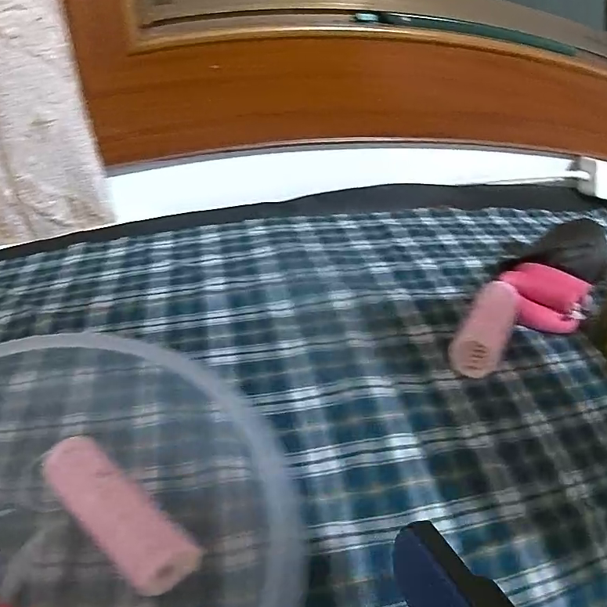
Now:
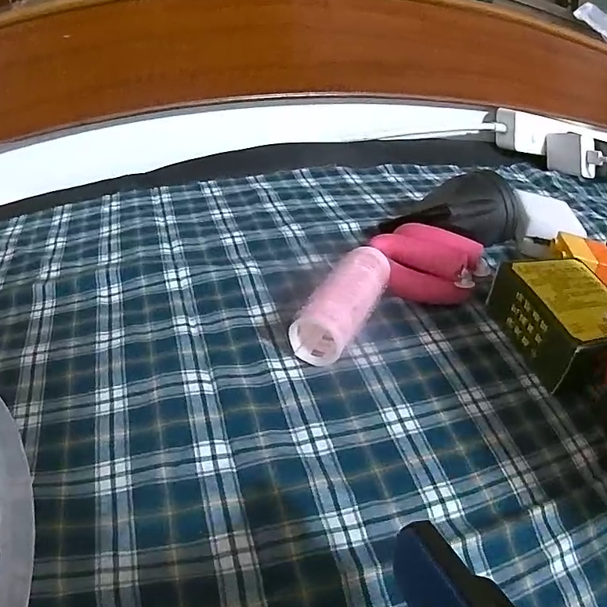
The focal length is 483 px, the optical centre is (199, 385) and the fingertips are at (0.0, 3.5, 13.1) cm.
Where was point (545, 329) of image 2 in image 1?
out of view
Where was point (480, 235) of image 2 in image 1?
[583, 275]
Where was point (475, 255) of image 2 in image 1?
[581, 292]
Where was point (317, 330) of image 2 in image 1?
[469, 349]
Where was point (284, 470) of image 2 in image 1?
[462, 457]
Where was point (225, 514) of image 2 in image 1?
[422, 491]
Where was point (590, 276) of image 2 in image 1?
out of view
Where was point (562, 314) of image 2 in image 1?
out of view
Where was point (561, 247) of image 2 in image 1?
out of view
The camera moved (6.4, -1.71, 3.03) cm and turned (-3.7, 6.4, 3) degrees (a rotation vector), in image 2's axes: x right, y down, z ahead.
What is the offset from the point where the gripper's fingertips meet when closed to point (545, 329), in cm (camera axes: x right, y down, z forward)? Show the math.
In image 1: out of view, so can't triangulate
Depth by eye ≈ 17.9 cm
Right of the camera ≈ 15.9 cm
Down from the camera ≈ -2.6 cm
Offset = (right, down, depth) − fingertips = (15.9, -2.6, 17.9) − (0.0, 3.5, 13.1) = (15.9, -6.1, 4.8) cm
Between the fingers? no
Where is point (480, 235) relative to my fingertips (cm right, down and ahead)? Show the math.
In image 1: (583, 275)
Lens distortion: too large to triangulate
Depth by eye ≈ 24.5 cm
Right of the camera ≈ 16.9 cm
Down from the camera ≈ -9.0 cm
Offset = (right, down, depth) − fingertips = (16.9, -9.0, 24.5) − (0.0, 3.5, 13.1) = (16.9, -12.5, 11.4) cm
Between the fingers? no
